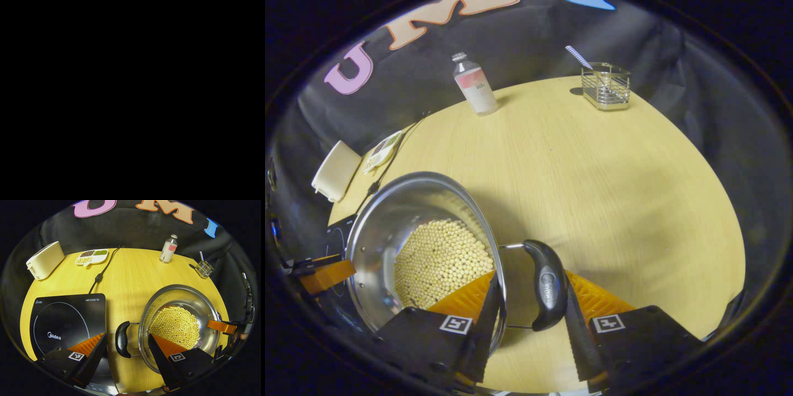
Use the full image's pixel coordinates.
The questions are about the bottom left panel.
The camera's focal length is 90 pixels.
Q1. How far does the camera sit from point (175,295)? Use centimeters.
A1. It's roughly 22.7 centimeters from the lens.

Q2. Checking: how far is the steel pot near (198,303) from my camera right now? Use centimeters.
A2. Depth: 21.8 centimeters.

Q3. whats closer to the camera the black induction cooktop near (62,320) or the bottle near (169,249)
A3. The black induction cooktop is closest.

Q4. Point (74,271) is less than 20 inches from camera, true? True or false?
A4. true

